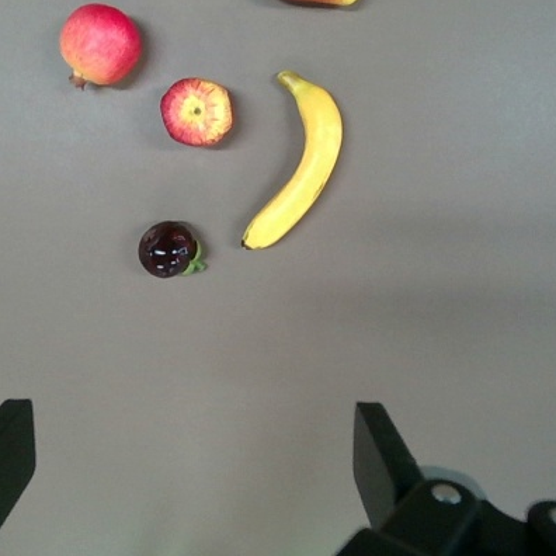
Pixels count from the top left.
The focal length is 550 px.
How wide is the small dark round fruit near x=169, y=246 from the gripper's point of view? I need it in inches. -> Close to 2.5 in.
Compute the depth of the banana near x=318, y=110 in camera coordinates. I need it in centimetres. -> The depth is 54.8 cm.
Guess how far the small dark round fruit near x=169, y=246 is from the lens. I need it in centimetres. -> Around 56.6 cm.
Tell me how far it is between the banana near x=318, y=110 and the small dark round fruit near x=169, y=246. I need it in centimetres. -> I get 20.6 cm.
